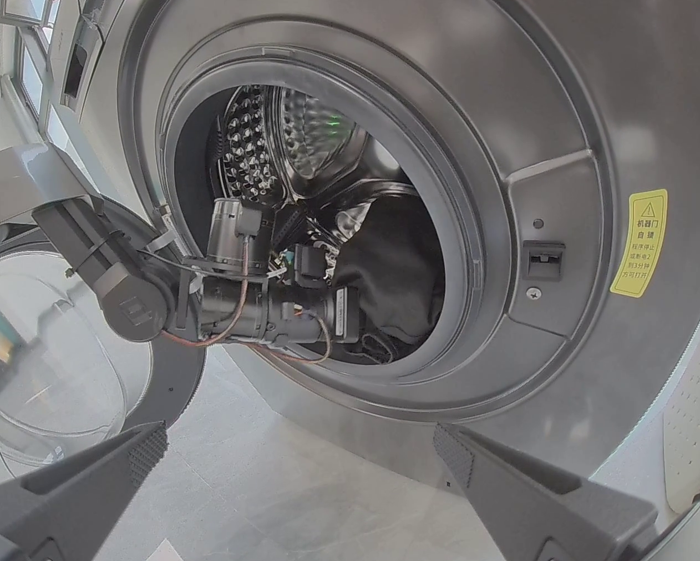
Query: Of the two, the spot at pixel (106, 144) and the spot at pixel (525, 198), which one is farther back?
Result: spot at pixel (106, 144)
Query: Camera distance of the spot at pixel (535, 245)? In centimeters, please. A rough figure will do. Leave out the unit.
Result: 14
Query: From where the camera stands, is the spot at pixel (73, 389) or the spot at pixel (94, 279) closer?
Result: spot at pixel (94, 279)
Query: Do you think the spot at pixel (259, 327) or the spot at pixel (363, 60) is closer to the camera?
Result: spot at pixel (363, 60)
Query: Could you tell me how far apart the spot at pixel (259, 327) and the spot at pixel (94, 279) really are? In centimeters, please. A rough figure will do. Leave out the unit.
Result: 14
